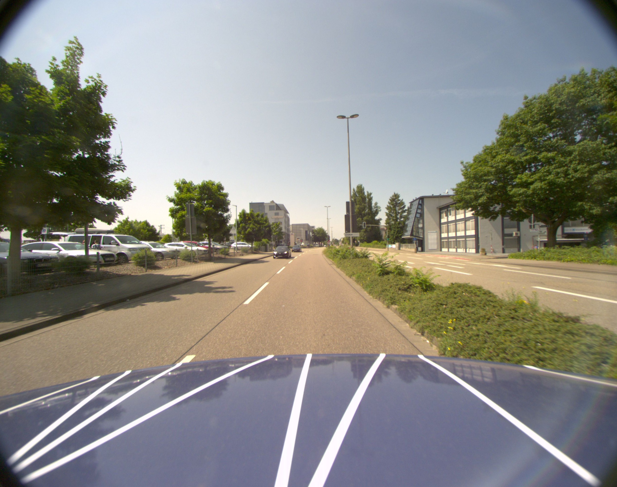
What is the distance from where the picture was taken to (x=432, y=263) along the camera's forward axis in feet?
57.1

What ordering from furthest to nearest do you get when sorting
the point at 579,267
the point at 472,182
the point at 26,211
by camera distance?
the point at 472,182, the point at 579,267, the point at 26,211

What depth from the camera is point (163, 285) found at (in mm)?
8625

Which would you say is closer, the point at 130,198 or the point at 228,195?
the point at 130,198

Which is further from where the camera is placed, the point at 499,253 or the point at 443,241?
the point at 443,241

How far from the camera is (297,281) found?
956cm

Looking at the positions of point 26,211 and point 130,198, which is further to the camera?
point 130,198

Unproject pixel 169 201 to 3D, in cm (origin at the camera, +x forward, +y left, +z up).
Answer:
(1786, 1158, 366)

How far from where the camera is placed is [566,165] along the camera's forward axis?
56.1ft

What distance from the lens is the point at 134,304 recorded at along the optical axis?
6.38m

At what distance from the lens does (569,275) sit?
10.6m

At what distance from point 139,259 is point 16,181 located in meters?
6.58

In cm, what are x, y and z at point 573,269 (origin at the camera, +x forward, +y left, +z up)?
(1240, -1507, -134)

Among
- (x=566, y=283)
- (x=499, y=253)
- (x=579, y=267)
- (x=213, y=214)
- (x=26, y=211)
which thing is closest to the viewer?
(x=26, y=211)

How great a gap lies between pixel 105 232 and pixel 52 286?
301 inches

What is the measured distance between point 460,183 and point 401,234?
43485 mm

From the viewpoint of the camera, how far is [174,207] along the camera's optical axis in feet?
58.7

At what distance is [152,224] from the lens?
192ft

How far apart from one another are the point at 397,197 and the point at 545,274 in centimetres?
6148

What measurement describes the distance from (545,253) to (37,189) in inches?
1116

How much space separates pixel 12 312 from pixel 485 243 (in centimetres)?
5178

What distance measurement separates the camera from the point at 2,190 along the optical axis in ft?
24.6

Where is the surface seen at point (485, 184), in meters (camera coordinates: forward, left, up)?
(21.33, -17.31, 6.04)
